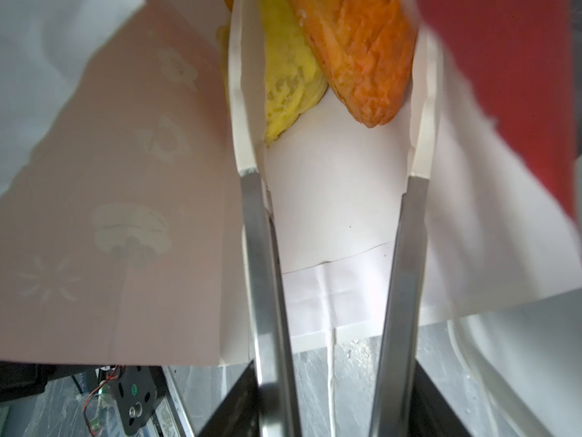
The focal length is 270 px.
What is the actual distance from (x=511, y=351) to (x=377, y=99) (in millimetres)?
142

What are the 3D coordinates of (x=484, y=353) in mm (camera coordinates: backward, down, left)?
(-135, 69, -105)

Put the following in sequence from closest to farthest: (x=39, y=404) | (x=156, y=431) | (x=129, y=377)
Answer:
1. (x=156, y=431)
2. (x=129, y=377)
3. (x=39, y=404)

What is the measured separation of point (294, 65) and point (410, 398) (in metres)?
0.167

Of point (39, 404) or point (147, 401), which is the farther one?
point (39, 404)

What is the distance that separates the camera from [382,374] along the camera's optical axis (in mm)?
74

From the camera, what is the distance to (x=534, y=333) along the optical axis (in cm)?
12.2

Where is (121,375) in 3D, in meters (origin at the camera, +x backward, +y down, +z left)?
(-0.340, 0.164, 0.184)

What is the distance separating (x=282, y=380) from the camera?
0.076m

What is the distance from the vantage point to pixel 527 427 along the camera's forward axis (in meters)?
0.117

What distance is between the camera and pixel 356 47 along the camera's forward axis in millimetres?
127

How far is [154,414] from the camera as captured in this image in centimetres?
30.7

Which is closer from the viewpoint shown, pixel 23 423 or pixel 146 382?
pixel 146 382

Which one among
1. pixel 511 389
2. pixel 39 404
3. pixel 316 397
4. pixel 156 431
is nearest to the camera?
pixel 511 389

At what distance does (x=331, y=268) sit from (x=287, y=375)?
0.119m

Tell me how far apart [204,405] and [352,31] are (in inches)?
11.97

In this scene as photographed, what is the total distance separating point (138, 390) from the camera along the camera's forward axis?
0.317 metres

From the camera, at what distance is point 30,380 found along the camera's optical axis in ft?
0.899

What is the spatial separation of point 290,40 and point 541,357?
0.210 m

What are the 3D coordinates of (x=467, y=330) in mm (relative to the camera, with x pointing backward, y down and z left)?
(-140, 59, -99)

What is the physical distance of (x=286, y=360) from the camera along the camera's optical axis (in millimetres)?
78
